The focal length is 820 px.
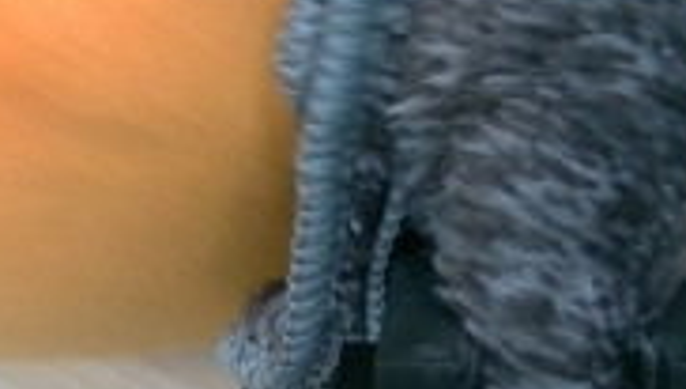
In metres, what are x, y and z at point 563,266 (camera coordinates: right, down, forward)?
(0.020, 0.006, 0.072)

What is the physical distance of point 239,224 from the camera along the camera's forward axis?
97 mm

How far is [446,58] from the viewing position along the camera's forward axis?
7.6cm

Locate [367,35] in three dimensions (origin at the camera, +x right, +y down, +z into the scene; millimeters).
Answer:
(3, -15, 80)

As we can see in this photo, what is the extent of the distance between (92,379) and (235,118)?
94 mm

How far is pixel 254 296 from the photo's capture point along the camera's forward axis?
0.343ft

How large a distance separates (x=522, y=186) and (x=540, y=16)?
1.5 centimetres

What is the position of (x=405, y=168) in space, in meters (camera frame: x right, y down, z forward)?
(0.006, -0.003, 0.082)

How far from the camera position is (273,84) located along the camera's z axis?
88mm

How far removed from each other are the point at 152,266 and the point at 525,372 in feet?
0.151

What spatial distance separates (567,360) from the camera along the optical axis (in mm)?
72

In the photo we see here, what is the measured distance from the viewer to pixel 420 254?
0.288 feet

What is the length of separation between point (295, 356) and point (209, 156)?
2.3cm

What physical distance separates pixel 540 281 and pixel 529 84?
18 mm

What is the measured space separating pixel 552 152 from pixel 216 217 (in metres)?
0.041

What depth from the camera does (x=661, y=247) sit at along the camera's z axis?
74 mm

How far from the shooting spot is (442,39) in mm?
76

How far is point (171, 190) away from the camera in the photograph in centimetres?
9.2
